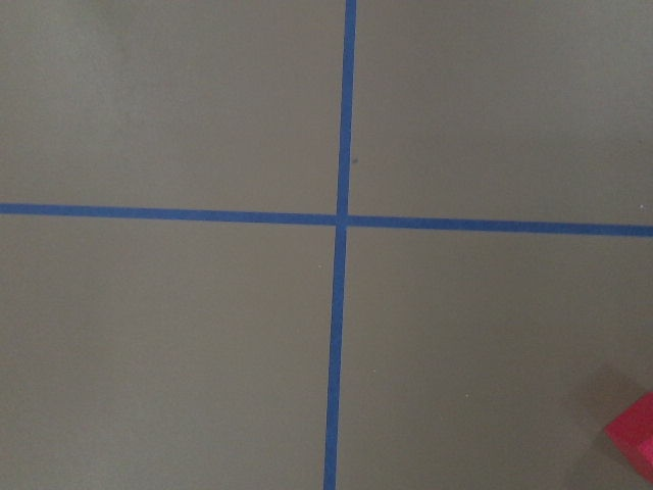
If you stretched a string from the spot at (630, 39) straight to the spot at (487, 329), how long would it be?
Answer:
distance from the spot at (630, 39) to the spot at (487, 329) is roughly 26.6 centimetres
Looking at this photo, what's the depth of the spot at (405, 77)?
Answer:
The distance between the lens and the spot at (405, 77) is 39.9 centimetres.
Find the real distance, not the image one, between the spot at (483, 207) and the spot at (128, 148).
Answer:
Going straight from the spot at (483, 207) to the spot at (128, 148) covers 30.8 centimetres.
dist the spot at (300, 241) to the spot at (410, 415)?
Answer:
The distance of the spot at (300, 241) from the spot at (410, 415) is about 16.9 centimetres.
